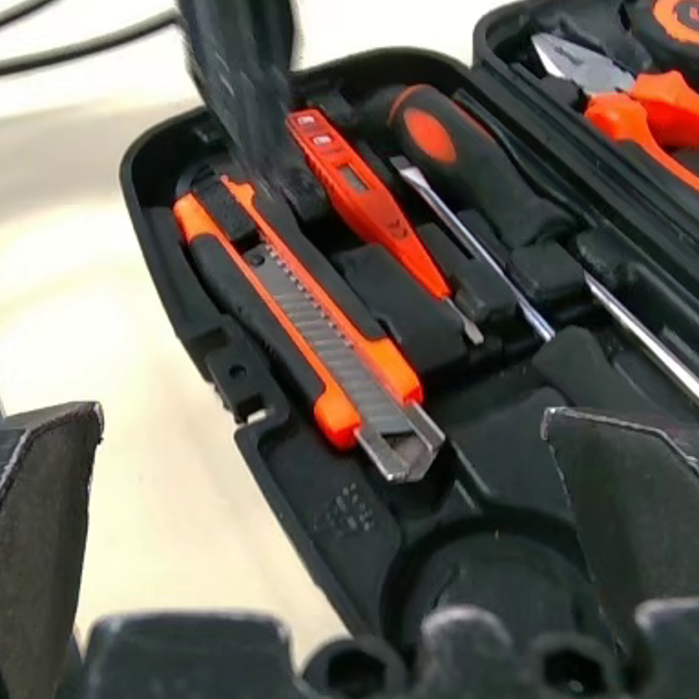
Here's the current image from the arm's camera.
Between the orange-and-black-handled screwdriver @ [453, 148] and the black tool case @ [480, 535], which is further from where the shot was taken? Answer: the orange-and-black-handled screwdriver
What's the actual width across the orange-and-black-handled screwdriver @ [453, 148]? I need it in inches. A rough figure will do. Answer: 1 inch
